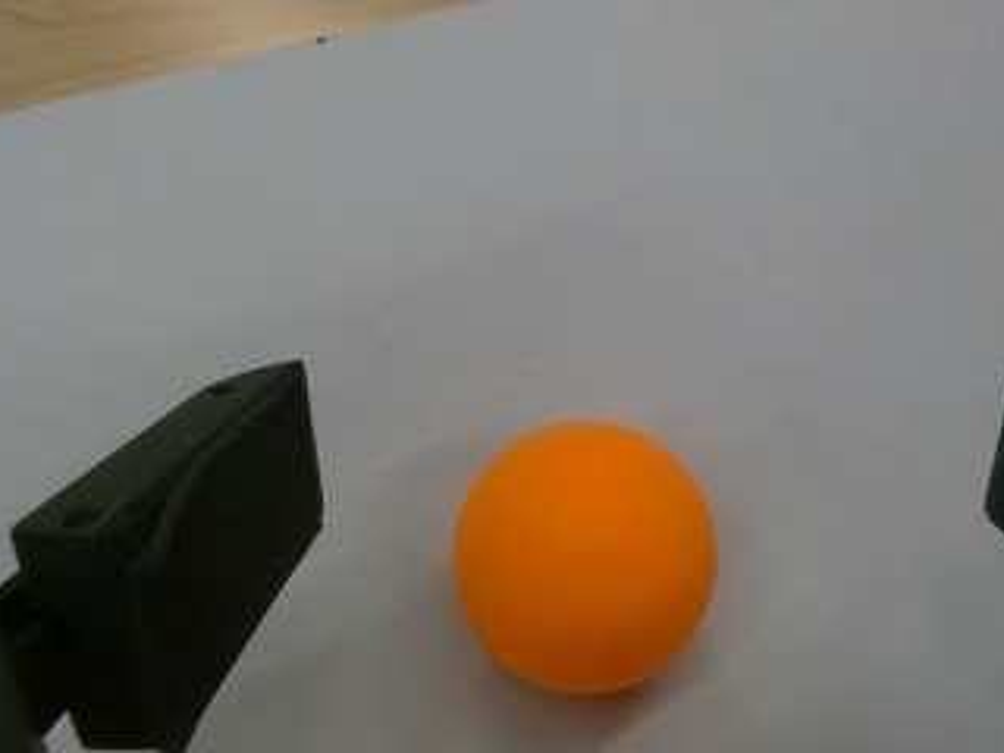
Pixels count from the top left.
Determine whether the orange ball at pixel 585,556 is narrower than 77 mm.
yes
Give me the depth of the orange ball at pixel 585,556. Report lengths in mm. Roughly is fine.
about 93 mm
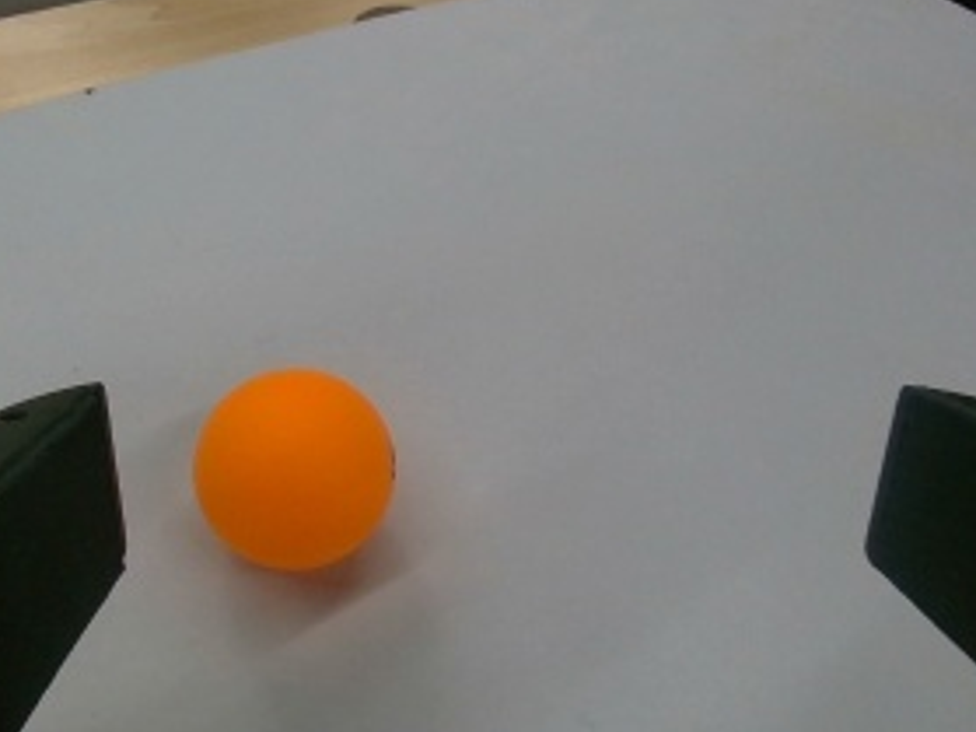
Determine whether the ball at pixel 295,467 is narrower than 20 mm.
no
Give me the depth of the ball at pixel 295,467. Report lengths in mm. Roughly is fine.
about 142 mm
